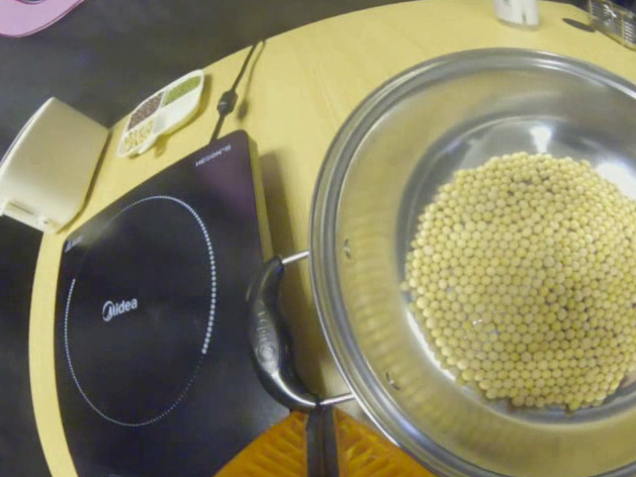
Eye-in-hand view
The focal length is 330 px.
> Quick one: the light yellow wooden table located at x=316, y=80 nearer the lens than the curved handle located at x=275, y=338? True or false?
False.
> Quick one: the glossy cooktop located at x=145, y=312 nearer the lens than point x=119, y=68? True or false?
True.
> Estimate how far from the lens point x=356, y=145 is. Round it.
0.17 metres.
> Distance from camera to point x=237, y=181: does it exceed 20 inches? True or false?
False.
